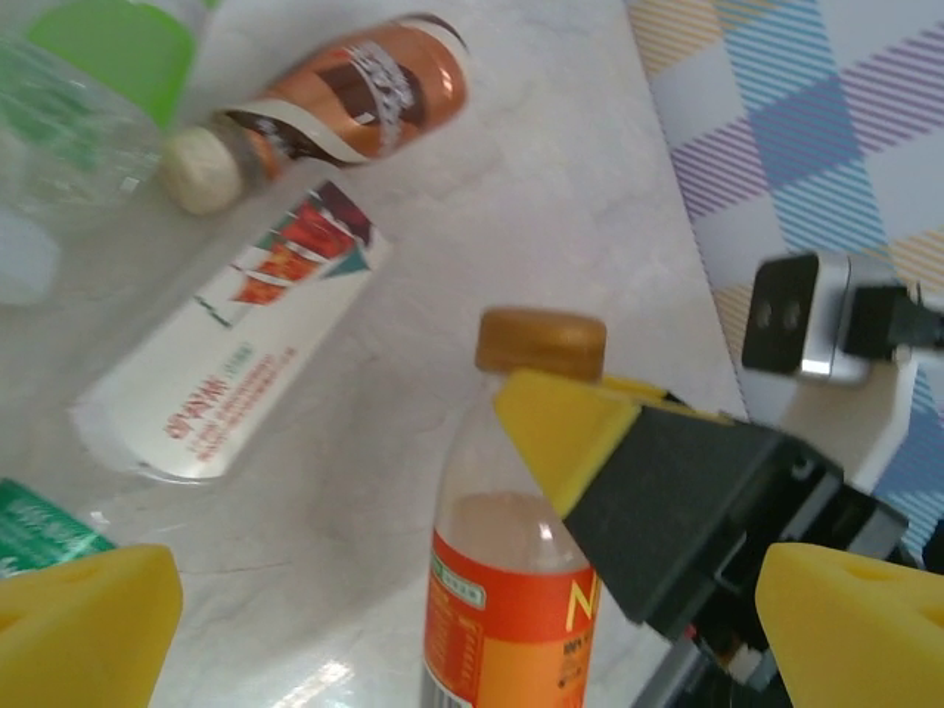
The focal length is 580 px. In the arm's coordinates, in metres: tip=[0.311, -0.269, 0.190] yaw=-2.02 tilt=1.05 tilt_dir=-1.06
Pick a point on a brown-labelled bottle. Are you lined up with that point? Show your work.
Brown-labelled bottle: pixel (385, 84)
Where the gripper would land, going straight down: (132, 567)
Offset right in the image ≈ 0.052 m
Offset up in the image ≈ 0.208 m
Image right, in the arm's axes = (cos(yaw), sin(yaw)) = (cos(-2.02), sin(-2.02)) = (-0.434, -0.901)
Image up, in the arm's axes = (-sin(yaw), cos(yaw)) = (0.901, -0.434)
Move = offset right × image right + offset up × image up = 0.052 × (-0.434, -0.901) + 0.208 × (0.901, -0.434) = (0.165, -0.137) m
New position = tip + move = (0.311, -0.269) + (0.165, -0.137) = (0.476, -0.406) m
Length of the move = √(0.165² + (-0.137)²) = 0.214 m
Lined up (within 0.02 m)? 0.214 ≥ 0.02, so no
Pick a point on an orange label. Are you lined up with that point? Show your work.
Orange label: pixel (509, 634)
Where the gripper would land, going straight down: (132, 567)
Offset right in the image ≈ 0.071 m
Offset up in the image ≈ -0.019 m
Image right, in the arm's axes = (cos(yaw), sin(yaw)) = (cos(-2.02), sin(-2.02)) = (-0.434, -0.901)
Image up, in the arm's axes = (-sin(yaw), cos(yaw)) = (0.901, -0.434)
Move = offset right × image right + offset up × image up = 0.071 × (-0.434, -0.901) + (-0.019) × (0.901, -0.434) = (-0.048, -0.056) m
New position = tip + move = (0.311, -0.269) + (-0.048, -0.056) = (0.263, -0.325) m
Length of the move = √((-0.048)² + (-0.056)²) = 0.074 m
Lined up (within 0.02 m)? 0.074 ≥ 0.02, so no
